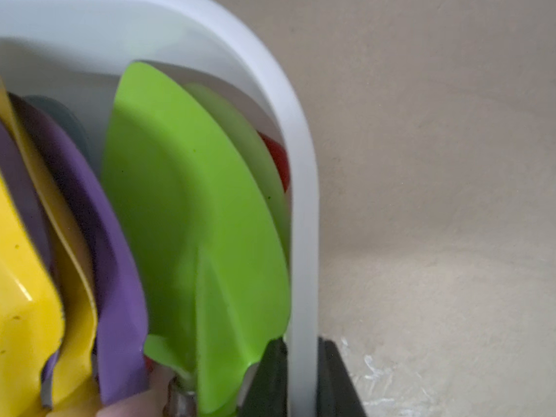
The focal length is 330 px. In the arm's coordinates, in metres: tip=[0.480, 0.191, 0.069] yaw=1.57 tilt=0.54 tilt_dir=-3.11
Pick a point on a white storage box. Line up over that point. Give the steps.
White storage box: pixel (64, 28)
Where the gripper would land: (300, 363)
Gap right in the picture ~ -0.072 m
Gap up in the picture ~ 0.090 m
Picture right, in the arm's axes = (cos(yaw), sin(yaw)) = (cos(1.57), sin(1.57)) = (0.001, 1.000)
Picture up, in the arm's axes = (-sin(yaw), cos(yaw)) = (-1.000, 0.001)
Move = gap right * picture right + gap up * picture up = -0.072 * (0.001, 1.000) + 0.090 * (-1.000, 0.001) = (-0.090, -0.072) m
Goal = tip + move = (0.480, 0.191) + (-0.090, -0.072) = (0.390, 0.119) m
Distance to move = sqrt((-0.090)**2 + (-0.072)**2) = 0.115 m
Lined up to begin with (within 0.02 m)? 0.115 >= 0.02, so no
